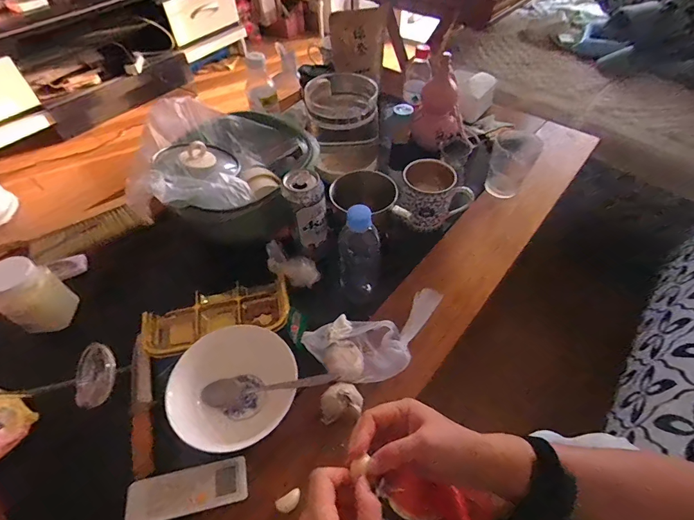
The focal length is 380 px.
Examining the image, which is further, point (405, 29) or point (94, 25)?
point (405, 29)

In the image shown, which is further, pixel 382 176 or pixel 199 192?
pixel 382 176

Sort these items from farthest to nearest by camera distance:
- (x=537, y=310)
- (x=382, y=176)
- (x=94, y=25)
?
(x=94, y=25) → (x=537, y=310) → (x=382, y=176)

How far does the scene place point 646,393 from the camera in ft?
1.982

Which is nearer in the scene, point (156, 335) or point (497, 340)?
point (156, 335)

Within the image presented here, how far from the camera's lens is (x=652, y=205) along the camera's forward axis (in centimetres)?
91.0

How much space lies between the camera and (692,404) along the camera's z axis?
53.1 centimetres

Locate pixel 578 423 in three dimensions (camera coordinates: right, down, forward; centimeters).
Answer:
(53.7, 38.0, 87.6)

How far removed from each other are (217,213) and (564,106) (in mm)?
958

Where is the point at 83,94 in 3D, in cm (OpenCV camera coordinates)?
(-114.4, -72.2, 164.0)

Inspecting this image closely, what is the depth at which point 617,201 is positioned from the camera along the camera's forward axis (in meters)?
0.977

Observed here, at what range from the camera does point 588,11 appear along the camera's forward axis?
122.4 centimetres

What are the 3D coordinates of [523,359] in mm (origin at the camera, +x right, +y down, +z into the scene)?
(427, 240, 912)

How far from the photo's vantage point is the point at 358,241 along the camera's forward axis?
53.5 centimetres

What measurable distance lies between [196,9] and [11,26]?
772mm

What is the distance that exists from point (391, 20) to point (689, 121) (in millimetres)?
901

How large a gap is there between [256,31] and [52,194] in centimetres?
147.0

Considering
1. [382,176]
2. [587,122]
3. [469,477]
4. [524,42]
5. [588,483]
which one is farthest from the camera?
[524,42]

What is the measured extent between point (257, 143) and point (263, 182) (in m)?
0.100

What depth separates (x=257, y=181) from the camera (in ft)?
2.115

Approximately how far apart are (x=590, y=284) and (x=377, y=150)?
2.071 ft

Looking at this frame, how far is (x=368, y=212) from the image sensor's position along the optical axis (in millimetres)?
503

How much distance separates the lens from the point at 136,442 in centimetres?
47.7
